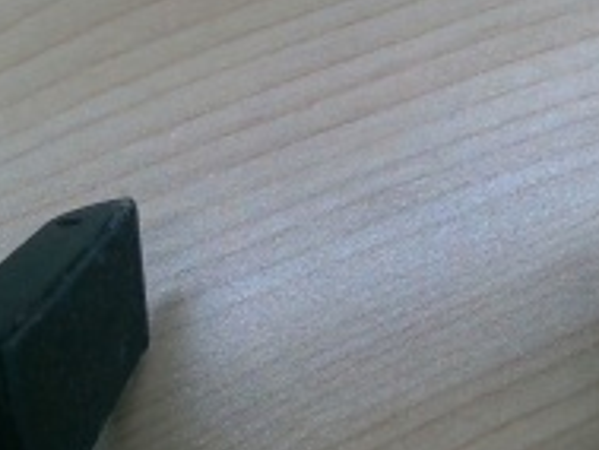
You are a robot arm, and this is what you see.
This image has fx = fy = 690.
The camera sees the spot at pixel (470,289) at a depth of 4.3 inches.
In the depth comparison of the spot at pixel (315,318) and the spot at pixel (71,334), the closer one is the spot at pixel (71,334).
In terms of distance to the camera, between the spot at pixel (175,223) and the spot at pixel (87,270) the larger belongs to the spot at pixel (175,223).
